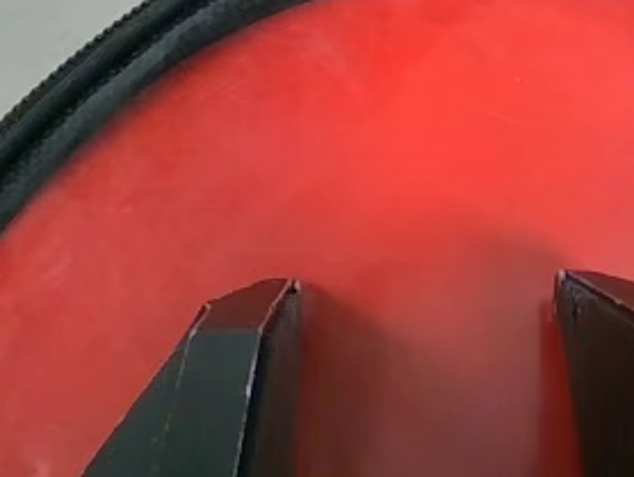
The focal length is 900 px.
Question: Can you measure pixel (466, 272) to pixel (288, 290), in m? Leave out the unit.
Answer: 0.02

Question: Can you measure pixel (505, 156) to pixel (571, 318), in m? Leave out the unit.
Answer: 0.02

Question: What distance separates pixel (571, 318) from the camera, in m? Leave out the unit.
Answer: 0.10

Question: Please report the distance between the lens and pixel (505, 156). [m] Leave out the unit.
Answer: 0.11

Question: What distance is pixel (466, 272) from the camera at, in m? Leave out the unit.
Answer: 0.11

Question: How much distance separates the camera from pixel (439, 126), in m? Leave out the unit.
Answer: 0.11

